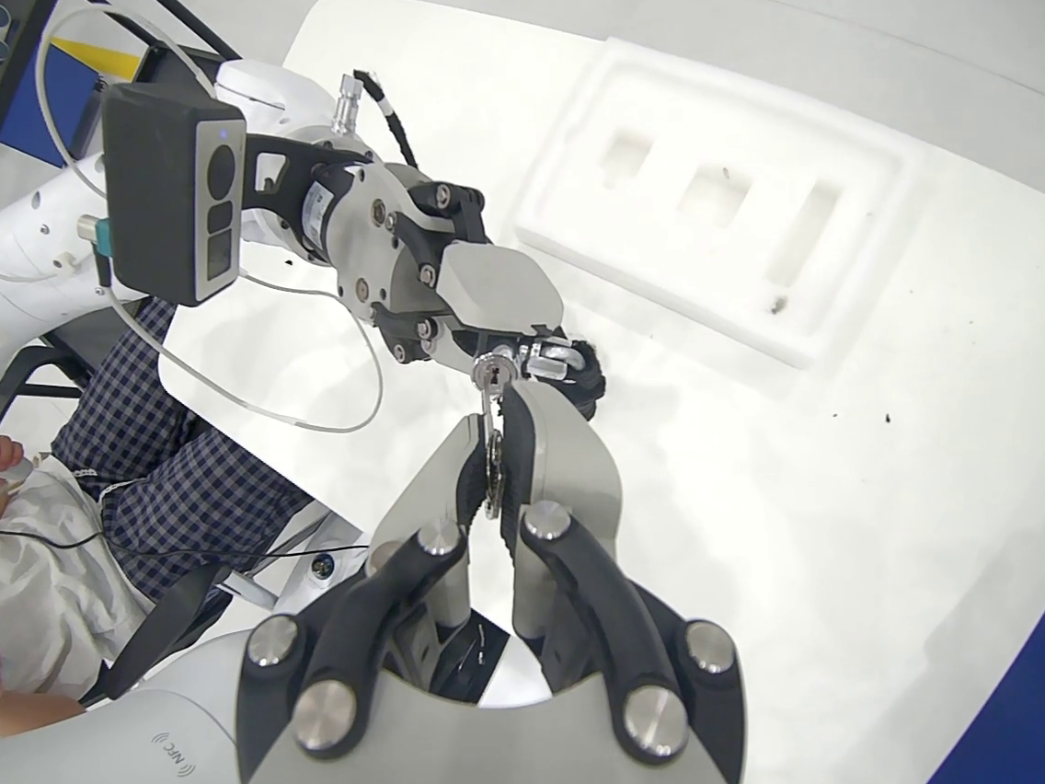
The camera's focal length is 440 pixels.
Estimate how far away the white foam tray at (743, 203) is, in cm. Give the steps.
True span: about 31.5 cm
Opposite edges: (560, 119), (877, 263)
Span in the image = sqrt((877 - 560)^2 + (263 - 119)^2) = 348 px
Depth = focal length * true span / span in the image = 440 * 31.5 / 348 = 39.8 cm
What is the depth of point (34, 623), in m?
0.548
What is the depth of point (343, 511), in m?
0.518
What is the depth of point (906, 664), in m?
0.358
